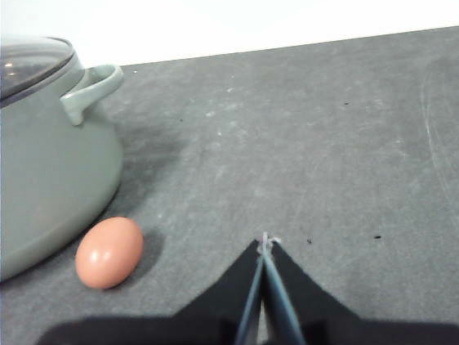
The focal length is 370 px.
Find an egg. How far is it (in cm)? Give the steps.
Position in the image: (109, 251)
Endpoints: (88, 231), (129, 273)
Apparent span = √((129 − 88)² + (273 − 231)²) = 59 px
Physical span ≈ 4.5 cm
Distance = focal length × physical span / apparent span = 370 × 4.5 / 59 = 28.2 cm
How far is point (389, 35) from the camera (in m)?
0.69
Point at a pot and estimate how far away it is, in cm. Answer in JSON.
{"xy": [62, 156], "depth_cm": 28.3}
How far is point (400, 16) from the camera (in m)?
0.68
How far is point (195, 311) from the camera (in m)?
0.08
